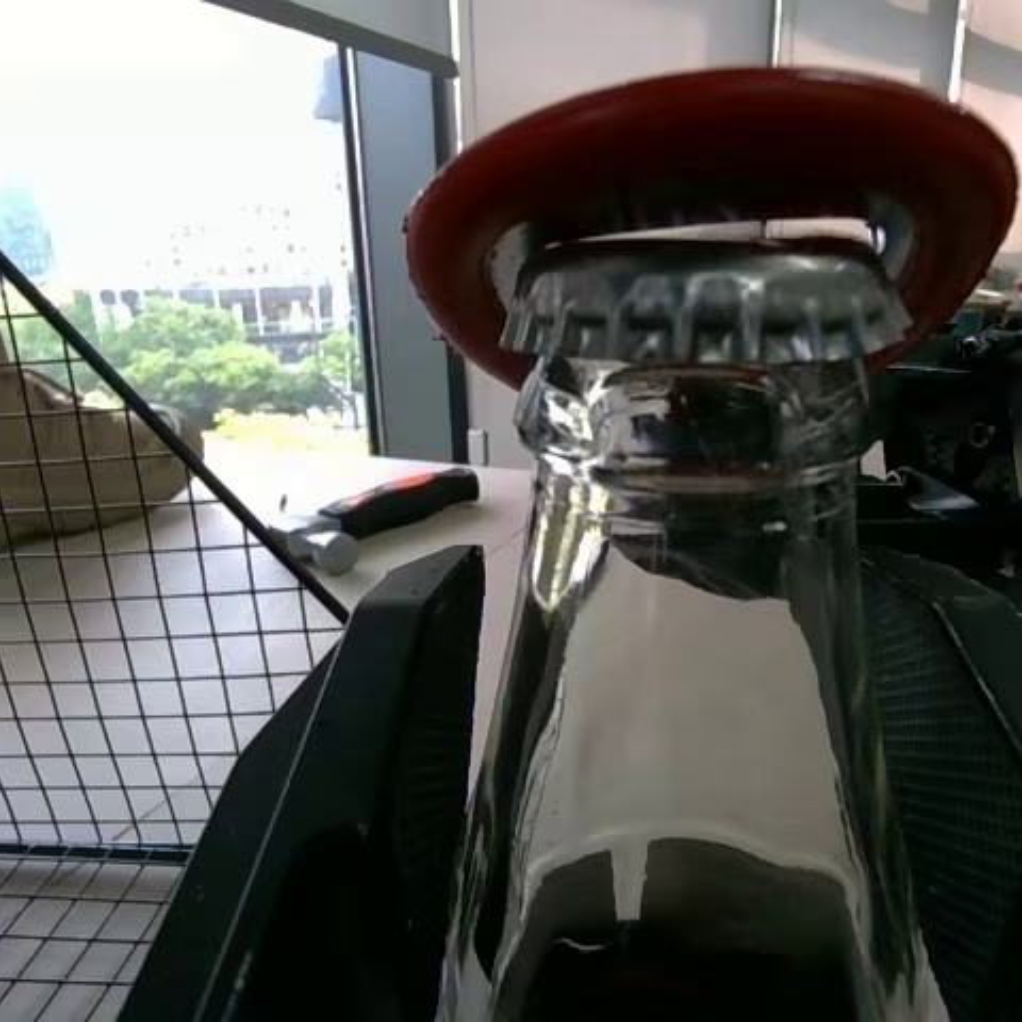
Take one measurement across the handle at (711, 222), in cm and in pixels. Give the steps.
Actual span ≈ 5.0 cm
Opposite edges: (407, 239), (1013, 207)
Span in the image = √((1013 − 407)² + (239 − 207)²) = 607 px
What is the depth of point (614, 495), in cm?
7.4
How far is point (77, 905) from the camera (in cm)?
22.4
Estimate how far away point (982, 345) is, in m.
0.15
